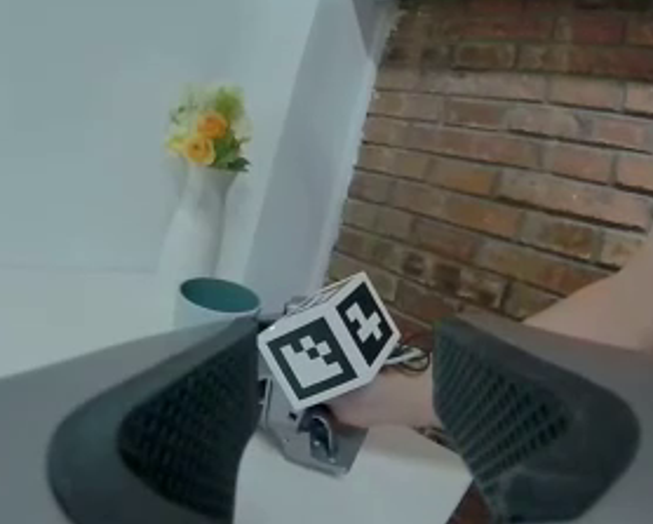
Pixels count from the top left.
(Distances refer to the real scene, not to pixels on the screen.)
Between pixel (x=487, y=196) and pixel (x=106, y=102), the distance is six hundred twenty-six millimetres.
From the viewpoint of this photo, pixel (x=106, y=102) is four hundred fifty-six millimetres away.
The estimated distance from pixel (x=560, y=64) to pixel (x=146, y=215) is seven hundred thirty-eight millimetres.
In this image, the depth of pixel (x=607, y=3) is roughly three hundred seventy-four millimetres.
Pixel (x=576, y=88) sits four hundred thirty-five millimetres from the camera.
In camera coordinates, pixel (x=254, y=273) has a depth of six hundred forty-four millimetres.
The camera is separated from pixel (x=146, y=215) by five hundred sixty-eight millimetres.
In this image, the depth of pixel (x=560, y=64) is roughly four hundred forty-four millimetres.
